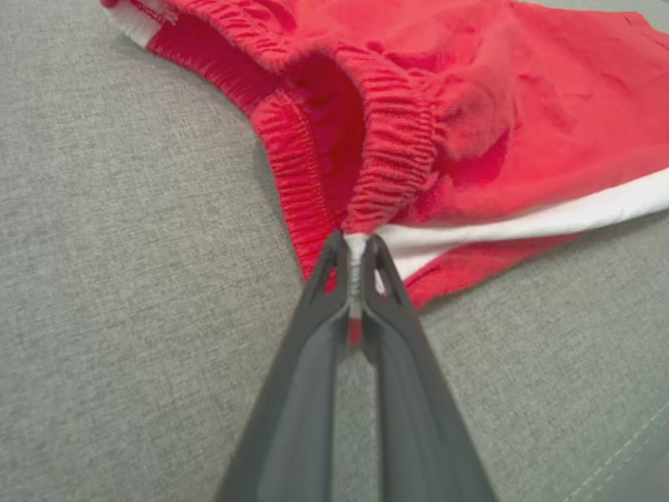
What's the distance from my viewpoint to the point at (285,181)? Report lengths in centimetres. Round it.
13 centimetres.
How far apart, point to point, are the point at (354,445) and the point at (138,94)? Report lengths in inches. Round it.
It comes to 6 inches.
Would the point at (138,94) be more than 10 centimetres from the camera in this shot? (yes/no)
yes
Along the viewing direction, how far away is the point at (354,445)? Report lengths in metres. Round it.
0.11 metres.
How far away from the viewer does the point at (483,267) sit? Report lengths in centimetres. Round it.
14 centimetres.
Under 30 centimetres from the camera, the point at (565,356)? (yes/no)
yes
